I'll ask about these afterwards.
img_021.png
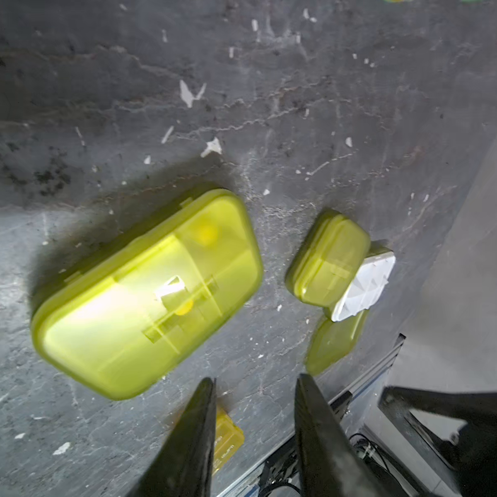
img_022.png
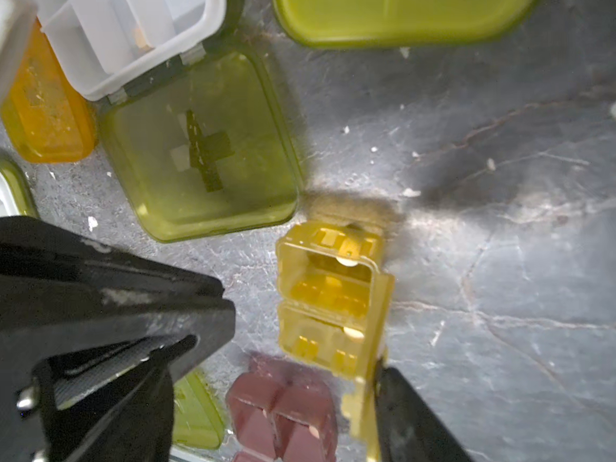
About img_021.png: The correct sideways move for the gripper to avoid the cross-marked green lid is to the left.
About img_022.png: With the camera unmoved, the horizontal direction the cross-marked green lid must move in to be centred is right.
